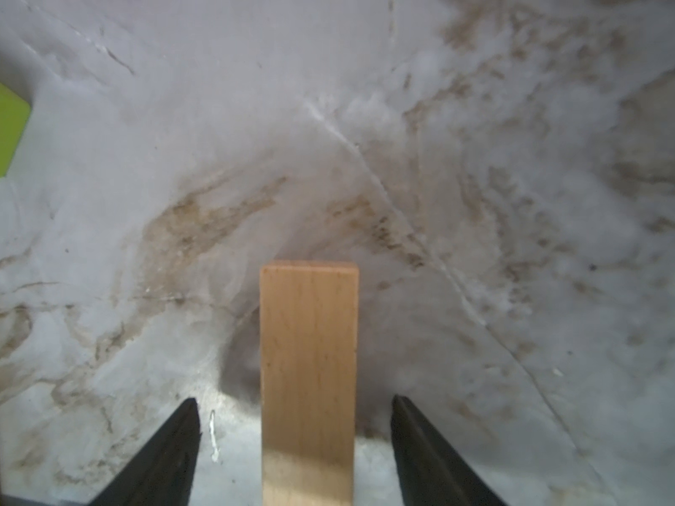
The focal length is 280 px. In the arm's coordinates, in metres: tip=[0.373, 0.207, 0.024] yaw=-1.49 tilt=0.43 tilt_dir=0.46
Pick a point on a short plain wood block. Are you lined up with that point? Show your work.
Short plain wood block: at (307, 372)
Spot straight below the gripper: (298, 413)
Offset right in the picture ≈ 0.003 m
Offset up in the picture ≈ 0.017 m
Picture right, in the arm's axes = (cos(yaw), sin(yaw)) = (cos(-1.49), sin(-1.49)) = (0.081, -0.997)
Picture up, in the arm's axes = (-sin(yaw), cos(yaw)) = (0.997, 0.081)
Move = offset right · picture right + offset up · picture up = 0.003 · (0.081, -0.997) + 0.017 · (0.997, 0.081) = (0.017, -0.002) m
Goal = tip + move = (0.373, 0.207) + (0.017, -0.002) = (0.390, 0.205) m
Length of the move = √(0.017² + (-0.002)²) = 0.017 m
Lined up (within 0.02 m)? 0.017 < 0.02, so yes
